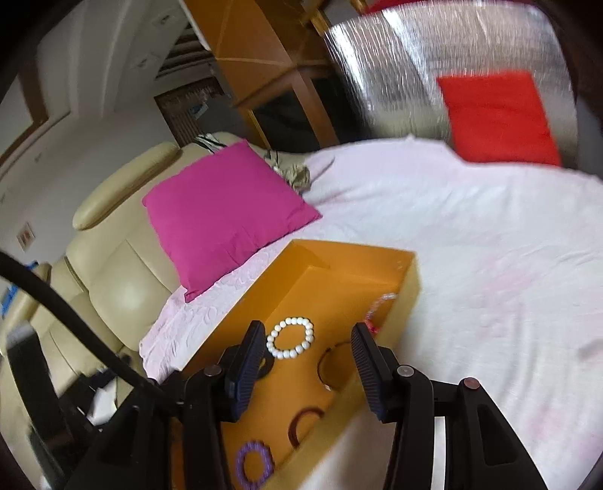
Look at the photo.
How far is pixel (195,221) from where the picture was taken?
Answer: 51.2 cm from the camera.
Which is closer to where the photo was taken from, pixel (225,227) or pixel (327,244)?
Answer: Pixel (327,244), by the look of it.
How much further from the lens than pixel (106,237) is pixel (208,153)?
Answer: 26.5 cm, approximately.
